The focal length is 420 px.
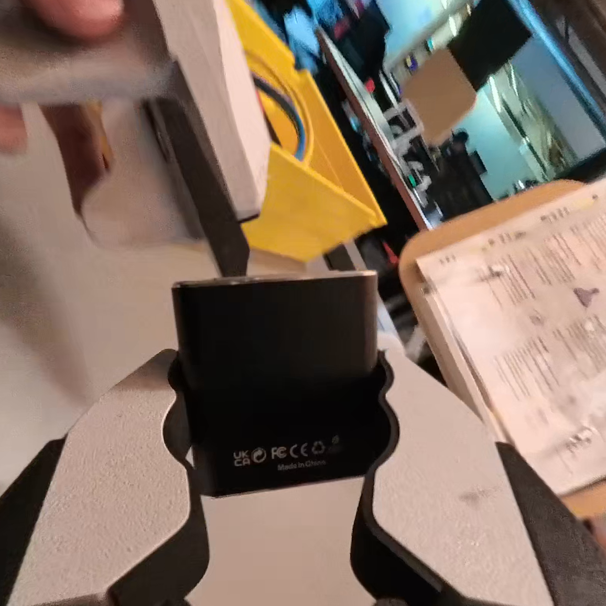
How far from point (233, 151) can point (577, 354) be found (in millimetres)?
466

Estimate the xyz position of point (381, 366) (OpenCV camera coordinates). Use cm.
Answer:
(2.2, 1.9, 11.8)

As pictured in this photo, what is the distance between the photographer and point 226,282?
0.337 ft

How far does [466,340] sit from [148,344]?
0.335m

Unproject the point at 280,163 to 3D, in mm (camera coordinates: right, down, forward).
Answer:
(-17, -92, 312)

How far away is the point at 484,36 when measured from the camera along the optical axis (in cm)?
185.8

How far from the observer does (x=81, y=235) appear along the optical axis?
10.11 inches

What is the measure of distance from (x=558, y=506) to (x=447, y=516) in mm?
21

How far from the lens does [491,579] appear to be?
2.33 inches

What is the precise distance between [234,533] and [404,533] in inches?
7.47

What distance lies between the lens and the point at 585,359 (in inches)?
17.48

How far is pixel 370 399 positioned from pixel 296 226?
1.069 feet

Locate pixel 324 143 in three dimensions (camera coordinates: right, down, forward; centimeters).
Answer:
(2.2, -17.8, 53.7)

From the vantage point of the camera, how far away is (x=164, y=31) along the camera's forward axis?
0.320 feet

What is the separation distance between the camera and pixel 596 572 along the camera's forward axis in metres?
0.061

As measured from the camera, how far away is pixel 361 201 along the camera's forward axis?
507 mm

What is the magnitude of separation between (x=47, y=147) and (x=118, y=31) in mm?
212

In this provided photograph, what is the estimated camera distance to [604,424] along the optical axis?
0.417 m
